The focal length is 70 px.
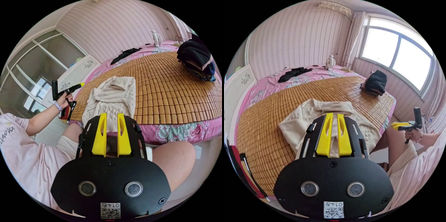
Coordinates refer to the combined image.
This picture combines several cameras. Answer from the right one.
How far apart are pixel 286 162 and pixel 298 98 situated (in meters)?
0.488

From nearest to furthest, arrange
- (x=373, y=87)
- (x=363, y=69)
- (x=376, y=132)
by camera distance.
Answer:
(x=376, y=132)
(x=373, y=87)
(x=363, y=69)

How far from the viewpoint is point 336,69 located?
1296 millimetres

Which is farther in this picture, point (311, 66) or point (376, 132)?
point (311, 66)

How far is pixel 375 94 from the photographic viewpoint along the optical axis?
70.7 cm

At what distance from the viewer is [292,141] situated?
0.850 feet

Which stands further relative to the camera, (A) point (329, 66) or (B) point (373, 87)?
(A) point (329, 66)

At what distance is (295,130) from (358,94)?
2.249 ft

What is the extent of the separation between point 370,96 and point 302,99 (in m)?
0.742

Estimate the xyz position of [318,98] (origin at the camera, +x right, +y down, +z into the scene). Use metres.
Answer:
(-0.142, -0.121, 0.538)

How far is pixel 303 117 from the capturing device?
0.374 meters

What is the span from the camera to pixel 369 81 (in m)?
0.643

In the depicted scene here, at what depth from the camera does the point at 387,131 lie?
0.426 m

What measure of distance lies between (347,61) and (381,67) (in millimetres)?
1082

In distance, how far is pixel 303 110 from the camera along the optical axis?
0.410 m

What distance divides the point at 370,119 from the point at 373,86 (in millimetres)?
409

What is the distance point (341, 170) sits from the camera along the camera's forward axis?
0.134ft

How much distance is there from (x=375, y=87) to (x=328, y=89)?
523 mm

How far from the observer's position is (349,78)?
1.008 meters

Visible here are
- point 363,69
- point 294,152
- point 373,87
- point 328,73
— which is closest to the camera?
point 294,152

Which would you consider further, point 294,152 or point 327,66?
point 327,66

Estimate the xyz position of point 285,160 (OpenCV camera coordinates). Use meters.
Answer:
(-0.246, 0.231, 0.211)

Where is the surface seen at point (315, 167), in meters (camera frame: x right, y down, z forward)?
(-0.017, 0.046, 0.043)
